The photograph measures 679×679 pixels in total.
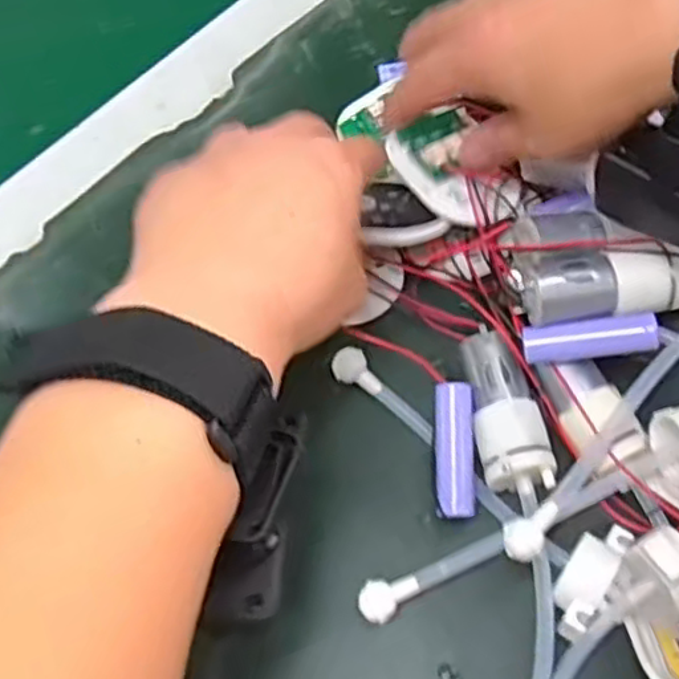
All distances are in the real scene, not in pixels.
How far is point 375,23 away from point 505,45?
166 millimetres

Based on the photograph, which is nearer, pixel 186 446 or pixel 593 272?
pixel 186 446

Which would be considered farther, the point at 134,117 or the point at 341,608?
the point at 134,117

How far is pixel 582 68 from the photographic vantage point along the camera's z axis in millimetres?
257

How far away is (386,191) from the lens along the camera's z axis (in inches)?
14.14

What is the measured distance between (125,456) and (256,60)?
27.6 centimetres

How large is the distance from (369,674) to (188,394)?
144 mm

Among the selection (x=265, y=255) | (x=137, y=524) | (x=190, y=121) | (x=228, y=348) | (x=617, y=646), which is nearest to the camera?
(x=137, y=524)

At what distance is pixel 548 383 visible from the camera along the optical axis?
0.31m

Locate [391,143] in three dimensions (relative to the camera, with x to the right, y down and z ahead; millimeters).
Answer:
(23, -83, 344)

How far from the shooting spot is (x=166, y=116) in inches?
15.83

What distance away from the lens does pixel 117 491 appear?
7.25 inches

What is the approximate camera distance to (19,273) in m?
0.36

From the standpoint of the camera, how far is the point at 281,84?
0.41 m

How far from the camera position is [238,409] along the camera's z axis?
207 millimetres

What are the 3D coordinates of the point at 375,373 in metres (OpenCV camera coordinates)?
(0.015, 0.014, 0.332)

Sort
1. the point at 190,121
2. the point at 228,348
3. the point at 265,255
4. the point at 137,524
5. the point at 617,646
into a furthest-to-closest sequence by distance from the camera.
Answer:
the point at 190,121 → the point at 617,646 → the point at 265,255 → the point at 228,348 → the point at 137,524

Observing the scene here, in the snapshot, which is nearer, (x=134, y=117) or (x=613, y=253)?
(x=613, y=253)

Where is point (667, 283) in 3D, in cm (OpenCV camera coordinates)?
(12.2, -2.1, 29.0)

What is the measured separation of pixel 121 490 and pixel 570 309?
0.585ft

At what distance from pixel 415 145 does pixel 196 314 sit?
6.44 inches

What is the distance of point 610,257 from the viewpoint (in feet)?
0.97

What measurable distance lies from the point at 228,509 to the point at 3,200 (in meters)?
0.24
